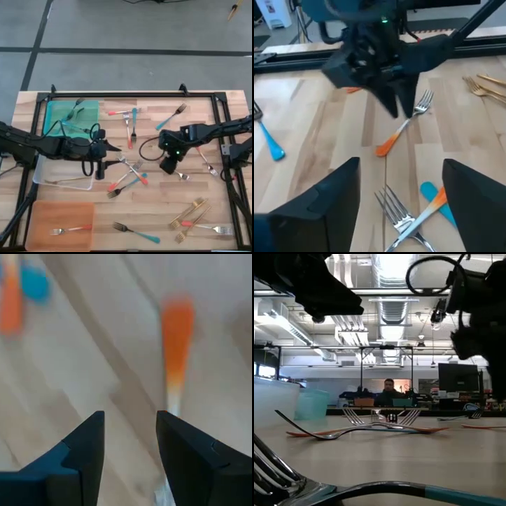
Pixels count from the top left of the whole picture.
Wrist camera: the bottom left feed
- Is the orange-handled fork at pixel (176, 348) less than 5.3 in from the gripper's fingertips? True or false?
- True.
